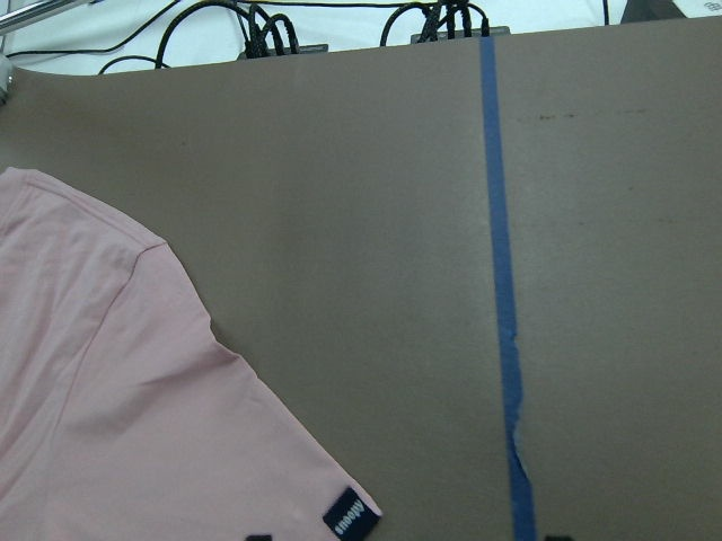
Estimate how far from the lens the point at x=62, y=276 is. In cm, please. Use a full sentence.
The range from the camera to the point at x=62, y=276 is 33.4 centimetres.
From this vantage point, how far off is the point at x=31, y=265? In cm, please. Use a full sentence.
From the viewpoint of this photo, the point at x=31, y=265 is 34.3 centimetres away.
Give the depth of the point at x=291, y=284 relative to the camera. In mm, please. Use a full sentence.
The point at x=291, y=284 lies at roughly 308 millimetres from the camera.
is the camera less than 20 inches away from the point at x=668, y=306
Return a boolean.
true
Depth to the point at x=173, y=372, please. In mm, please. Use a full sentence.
The distance between the lens and the point at x=173, y=372 is 294 millimetres.
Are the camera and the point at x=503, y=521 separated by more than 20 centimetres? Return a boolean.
true
